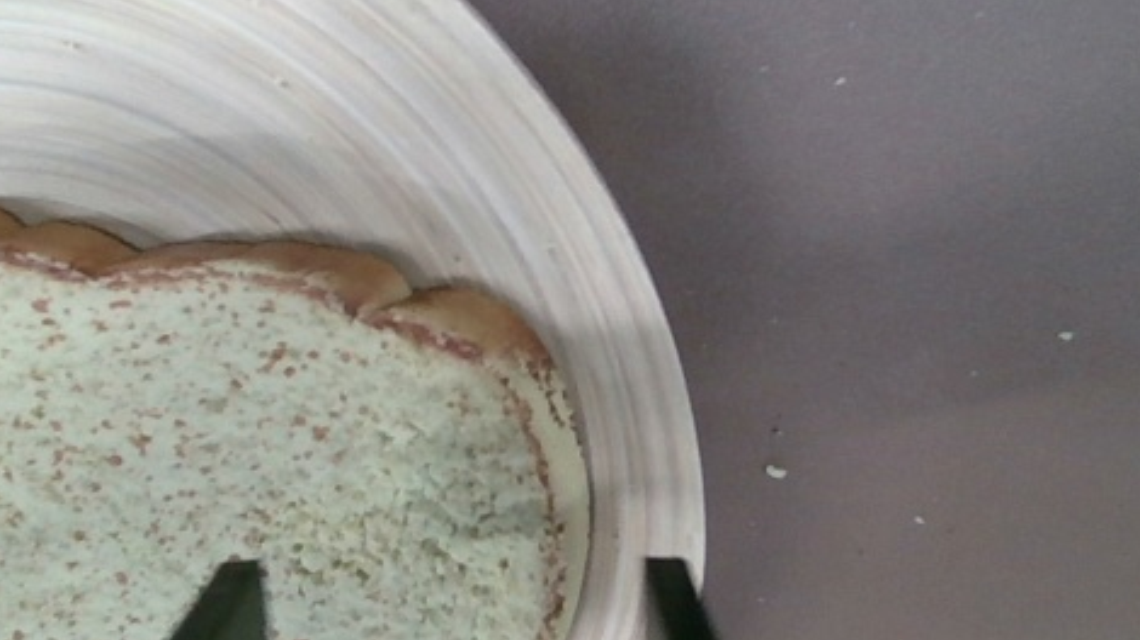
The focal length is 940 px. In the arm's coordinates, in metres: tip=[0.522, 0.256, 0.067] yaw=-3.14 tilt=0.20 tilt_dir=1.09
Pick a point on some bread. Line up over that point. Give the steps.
Bread: at (221, 447)
Where the gripper would land: (470, 524)
Error right in the image: about -0.052 m
Error up in the image: about 0.011 m
Image right, in the arm's axes = (cos(yaw), sin(yaw)) = (cos(-3.14), sin(-3.14)) = (-1.000, -0.002)
Image up, in the arm's axes = (-sin(yaw), cos(yaw)) = (0.002, -1.000)
Move = error right * image right + error up * image up = -0.052 * (-1.000, -0.002) + 0.011 * (0.002, -1.000) = (0.052, -0.011) m
Target = tip + move = (0.522, 0.256) + (0.052, -0.011) = (0.574, 0.245) m
Length of the move = sqrt(0.052^2 + (-0.011)^2) = 0.053 m
Lined up before the move (within 0.02 m)? 0.053 >= 0.02, so no
